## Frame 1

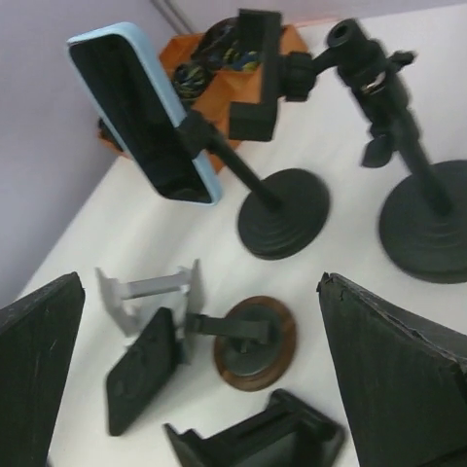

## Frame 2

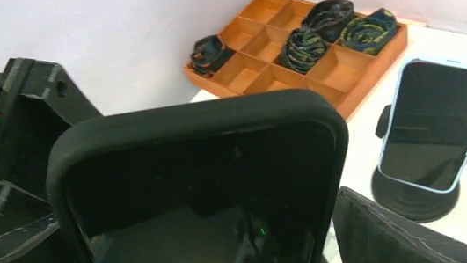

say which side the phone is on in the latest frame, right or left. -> right
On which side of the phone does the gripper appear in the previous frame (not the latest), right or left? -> right
